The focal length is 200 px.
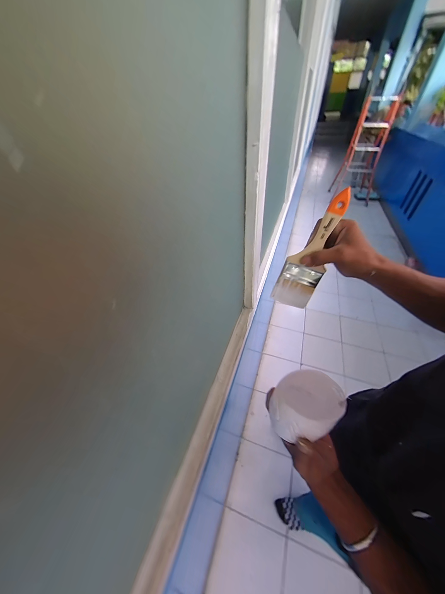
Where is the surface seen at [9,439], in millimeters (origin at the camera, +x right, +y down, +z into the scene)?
(-306, 204, 290)

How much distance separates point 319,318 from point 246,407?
1.059 meters

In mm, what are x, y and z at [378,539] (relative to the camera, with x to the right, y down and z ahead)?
(221, 344, 287)

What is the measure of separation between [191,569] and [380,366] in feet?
5.569

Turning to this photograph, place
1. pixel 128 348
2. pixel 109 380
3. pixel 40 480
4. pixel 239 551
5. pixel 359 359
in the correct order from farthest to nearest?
pixel 359 359 → pixel 239 551 → pixel 128 348 → pixel 109 380 → pixel 40 480

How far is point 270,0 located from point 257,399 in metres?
1.612

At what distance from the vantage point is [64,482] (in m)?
0.295

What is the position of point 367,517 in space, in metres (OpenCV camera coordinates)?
(0.216, 0.328, 0.301)

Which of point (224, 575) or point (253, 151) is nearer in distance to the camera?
point (253, 151)

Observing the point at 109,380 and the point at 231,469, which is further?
the point at 231,469

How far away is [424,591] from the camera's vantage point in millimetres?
248

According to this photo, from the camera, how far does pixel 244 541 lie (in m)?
1.022

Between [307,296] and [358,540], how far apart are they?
36.7cm

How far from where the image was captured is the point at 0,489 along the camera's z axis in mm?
246

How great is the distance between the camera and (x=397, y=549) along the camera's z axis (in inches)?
10.88

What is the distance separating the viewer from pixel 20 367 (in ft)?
1.236

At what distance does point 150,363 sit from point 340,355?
167.0 centimetres

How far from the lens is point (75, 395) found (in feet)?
1.279

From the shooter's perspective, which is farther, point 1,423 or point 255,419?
point 255,419

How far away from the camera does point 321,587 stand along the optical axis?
95.4 cm

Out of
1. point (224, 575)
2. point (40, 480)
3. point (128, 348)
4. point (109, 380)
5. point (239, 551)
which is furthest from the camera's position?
point (239, 551)

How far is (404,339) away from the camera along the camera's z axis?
171.7cm

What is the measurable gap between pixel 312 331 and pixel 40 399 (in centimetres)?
185.7
